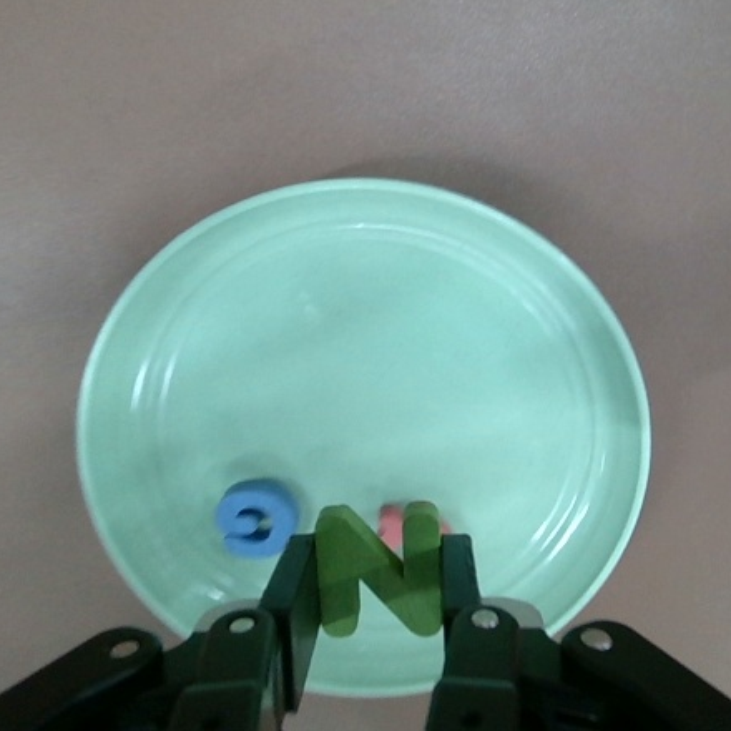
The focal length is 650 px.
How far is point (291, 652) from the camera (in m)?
0.124
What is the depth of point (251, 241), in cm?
21.6
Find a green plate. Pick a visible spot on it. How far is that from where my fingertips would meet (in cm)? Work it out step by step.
Where the fingertips would meet: pixel (378, 568), depth ≈ 16.4 cm
Green plate: pixel (371, 344), depth ≈ 23.4 cm
Ahead = object depth - fingertip depth = 23.4 - 16.4 = 7.0 cm
Right of the fingertips ≈ -0.7 cm
Down from the fingertips ≈ -5.6 cm
Straight-line distance = √(ahead² + right² + down²) = √(7.0² + (-0.7)² + (-5.6)²) = 9.0 cm
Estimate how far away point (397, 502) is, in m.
0.253
